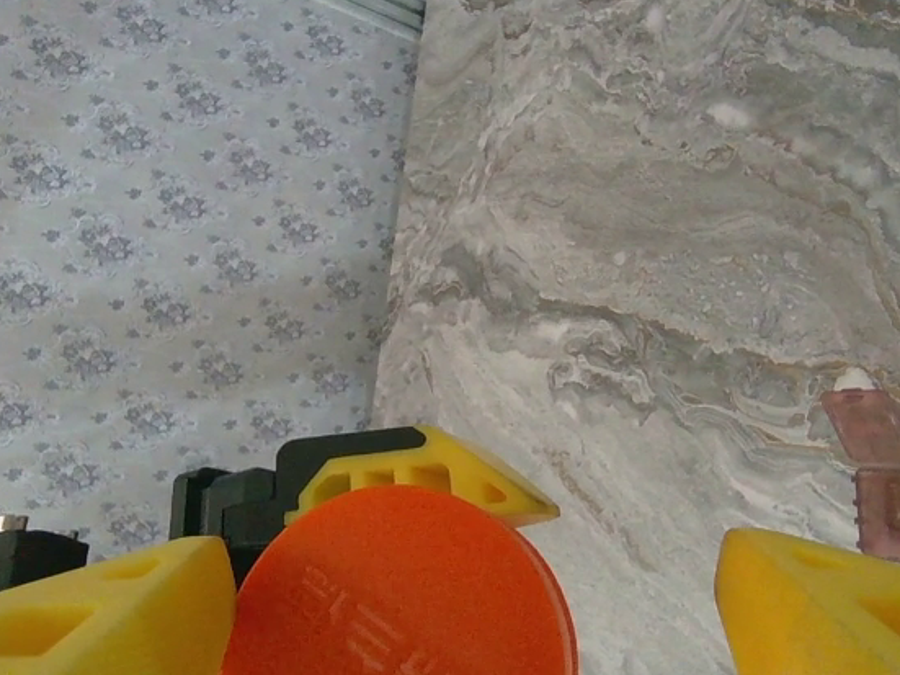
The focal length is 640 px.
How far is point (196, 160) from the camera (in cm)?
69.2
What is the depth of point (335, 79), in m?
0.776
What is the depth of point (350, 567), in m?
0.092
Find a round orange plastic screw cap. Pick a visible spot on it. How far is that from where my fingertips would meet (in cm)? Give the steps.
Where the fingertips would meet: at (474, 564), depth ≈ 9.3 cm
Round orange plastic screw cap: at (397, 600), depth ≈ 8.9 cm
Forward = object depth - fingertip depth = 8.9 - 9.3 = -0.4 cm
Right of the fingertips ≈ -1.1 cm
Down from the fingertips ≈ 0.3 cm
Total distance = sqrt(forward^2 + right^2 + down^2) = sqrt((-0.4)^2 + (-1.1)^2 + 0.3^2) = 1.2 cm
